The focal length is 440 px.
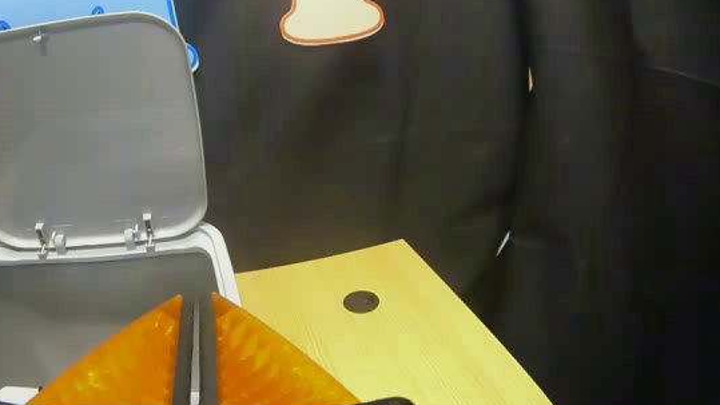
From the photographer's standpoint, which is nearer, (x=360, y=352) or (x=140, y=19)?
(x=140, y=19)

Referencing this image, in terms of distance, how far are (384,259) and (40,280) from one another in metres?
0.538

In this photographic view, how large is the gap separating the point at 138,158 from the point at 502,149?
2.152 ft

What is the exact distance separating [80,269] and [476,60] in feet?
2.149

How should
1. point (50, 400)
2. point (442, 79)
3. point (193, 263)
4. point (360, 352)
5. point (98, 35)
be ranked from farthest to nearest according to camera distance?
point (442, 79), point (360, 352), point (193, 263), point (98, 35), point (50, 400)

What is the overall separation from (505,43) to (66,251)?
0.722 m

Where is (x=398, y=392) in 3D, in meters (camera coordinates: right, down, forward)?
(0.065, 0.247, 0.456)

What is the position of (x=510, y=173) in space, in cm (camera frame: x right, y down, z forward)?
(29.5, -4.8, 79.6)

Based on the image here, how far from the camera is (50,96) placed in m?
0.211

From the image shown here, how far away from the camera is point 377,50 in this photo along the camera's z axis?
60.8 centimetres

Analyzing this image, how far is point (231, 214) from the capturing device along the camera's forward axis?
60.6 centimetres

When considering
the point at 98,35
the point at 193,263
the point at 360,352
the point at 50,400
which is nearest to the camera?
the point at 50,400

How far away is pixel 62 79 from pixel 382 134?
0.509 m

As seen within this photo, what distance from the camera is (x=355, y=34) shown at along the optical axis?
1.909ft

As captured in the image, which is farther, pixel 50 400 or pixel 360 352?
pixel 360 352

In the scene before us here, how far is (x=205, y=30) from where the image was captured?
0.477 metres

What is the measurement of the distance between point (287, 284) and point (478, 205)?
0.387m

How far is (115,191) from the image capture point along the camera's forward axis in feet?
0.879

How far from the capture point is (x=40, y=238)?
0.829 feet

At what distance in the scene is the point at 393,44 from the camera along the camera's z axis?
0.616 metres

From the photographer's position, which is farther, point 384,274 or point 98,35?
point 384,274

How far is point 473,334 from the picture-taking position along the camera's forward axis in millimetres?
556

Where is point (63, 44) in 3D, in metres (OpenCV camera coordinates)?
(-0.176, -0.106, 0.197)
